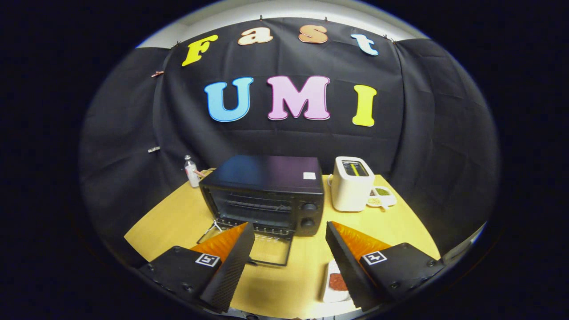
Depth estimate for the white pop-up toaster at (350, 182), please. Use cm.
42.6 centimetres
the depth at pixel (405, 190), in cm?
81.7 centimetres
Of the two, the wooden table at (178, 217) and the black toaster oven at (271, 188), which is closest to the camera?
the black toaster oven
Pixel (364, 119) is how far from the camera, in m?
0.769 metres
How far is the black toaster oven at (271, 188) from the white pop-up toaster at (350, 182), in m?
0.254 metres
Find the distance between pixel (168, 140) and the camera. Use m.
0.738 metres
